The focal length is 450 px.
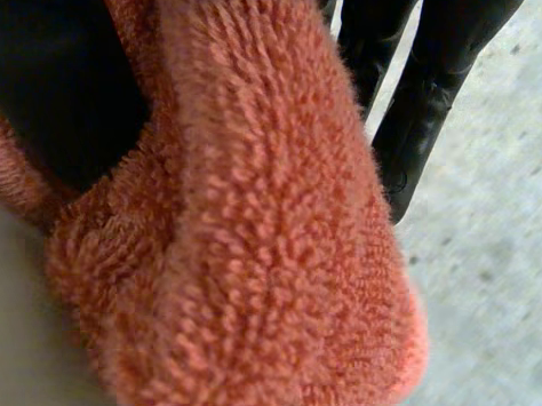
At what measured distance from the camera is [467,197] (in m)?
0.504

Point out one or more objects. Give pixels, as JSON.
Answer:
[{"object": "towel", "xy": [256, 232]}]

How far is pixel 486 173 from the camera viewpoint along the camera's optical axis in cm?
50.6

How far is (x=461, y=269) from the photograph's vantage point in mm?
491

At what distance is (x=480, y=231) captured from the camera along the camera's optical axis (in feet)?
1.625

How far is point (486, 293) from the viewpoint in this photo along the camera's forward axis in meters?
0.483

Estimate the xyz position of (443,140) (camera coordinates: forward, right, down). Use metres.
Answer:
(0.519, 0.192, -0.070)

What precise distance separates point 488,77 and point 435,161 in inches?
4.49

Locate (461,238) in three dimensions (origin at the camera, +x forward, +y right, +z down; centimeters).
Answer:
(49.7, 20.4, 3.9)

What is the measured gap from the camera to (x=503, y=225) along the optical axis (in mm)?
493

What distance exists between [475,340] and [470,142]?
0.213 meters

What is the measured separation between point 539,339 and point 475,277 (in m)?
0.084

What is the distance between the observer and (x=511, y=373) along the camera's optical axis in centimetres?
46.6

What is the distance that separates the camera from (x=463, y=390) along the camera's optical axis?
1.539 feet

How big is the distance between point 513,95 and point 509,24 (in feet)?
0.282
